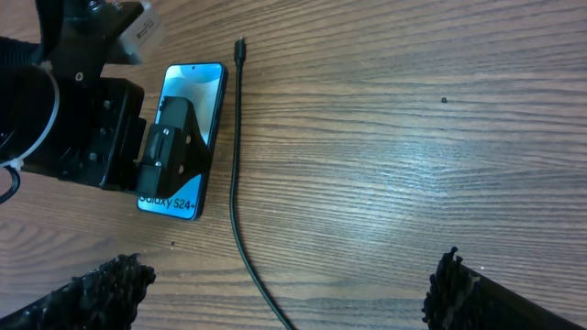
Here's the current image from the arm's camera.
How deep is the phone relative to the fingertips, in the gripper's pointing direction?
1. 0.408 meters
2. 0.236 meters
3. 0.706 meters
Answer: 2
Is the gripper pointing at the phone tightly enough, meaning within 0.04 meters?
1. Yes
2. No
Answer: 2
